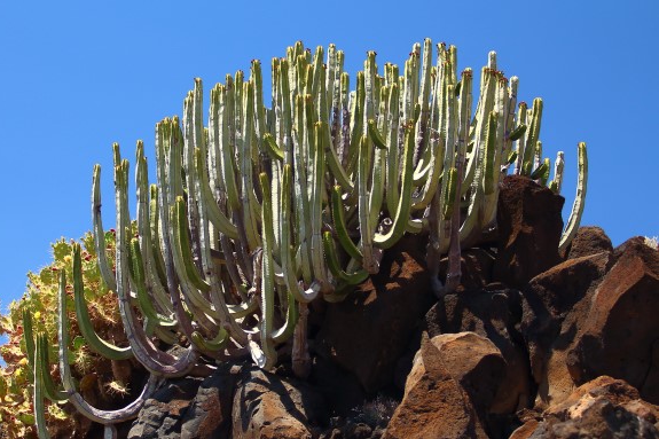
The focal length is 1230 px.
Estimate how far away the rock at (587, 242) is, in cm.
1010.9
